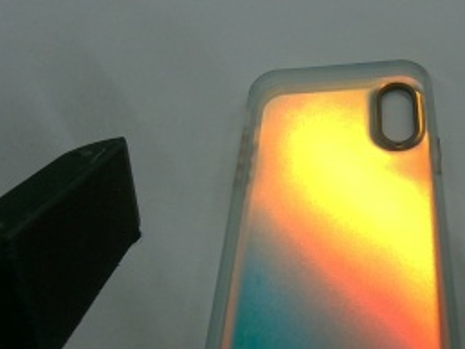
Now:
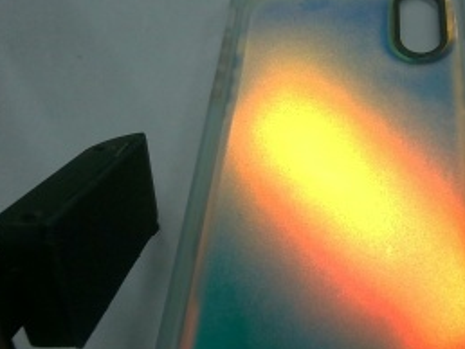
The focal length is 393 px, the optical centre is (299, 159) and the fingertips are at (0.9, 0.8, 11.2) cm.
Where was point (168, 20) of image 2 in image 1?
[198, 117]
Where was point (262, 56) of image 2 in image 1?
[273, 145]
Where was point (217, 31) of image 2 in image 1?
[236, 127]
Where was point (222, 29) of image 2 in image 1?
[241, 127]
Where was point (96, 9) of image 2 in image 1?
[141, 107]
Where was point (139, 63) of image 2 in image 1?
[176, 153]
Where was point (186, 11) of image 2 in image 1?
[212, 109]
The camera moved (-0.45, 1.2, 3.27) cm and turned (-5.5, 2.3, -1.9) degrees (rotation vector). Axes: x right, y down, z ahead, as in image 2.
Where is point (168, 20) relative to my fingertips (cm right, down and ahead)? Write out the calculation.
Same point in image 1: (198, 117)
Lens distortion: small
With the camera's turn undone = (198, 117) rotated by (5.5, -2.3, 1.9) degrees = (181, 74)
Parallax in y = 74 - 20 = 54 px
Pixels from centre = 74 - 159 = -85 px
Depth = (focal length × move down - pixels from centre × move ahead) / parallax = (393 × 1.2 - (-85) × 3.27) / 54 = (471.6 - (-277.95)) / 54 = 749.55 / 54 = 13.9 cm
Right of the camera = (x - centre x) × depth / focal length = (168 - 299) × 13.9 / 393 = -4.6 cm
Down from the camera = (y - centre y) × depth / focal length = (20 - 159) × 13.9 / 393 = -4.9 cm
From the fingertips = (right, down, depth) - fingertips = (-4.6, -4.9, 13.9) - (0.9, 0.8, 11.2) = (-5.5, -5.7, 2.7) cm
Would closing now pinch that exact spot? no
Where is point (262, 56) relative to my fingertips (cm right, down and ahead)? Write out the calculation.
Same point in image 1: (273, 145)
Lens distortion: small
With the camera's turn undone = (273, 145) rotated by (5.5, -2.3, 1.9) degrees = (258, 106)
Parallax in y = 106 - 56 = 50 px
Pixels from centre = 106 - 159 = -53 px
Depth = (focal length × move down - pixels from centre × move ahead) / parallax = (393 × 1.2 - (-53) × 3.27) / 50 = (471.6 - (-173.31)) / 50 = 644.91 / 50 = 12.9 cm
Right of the camera = (x - centre x) × depth / focal length = (262 - 299) × 12.9 / 393 = -1.2 cm
Down from the camera = (y - centre y) × depth / focal length = (56 - 159) × 12.9 / 393 = -3.4 cm
From the fingertips = (right, down, depth) - fingertips = (-1.2, -3.4, 12.9) - (0.9, 0.8, 11.2) = (-2.1, -4.2, 1.7) cm
Would closing now pinch that exact spot? no
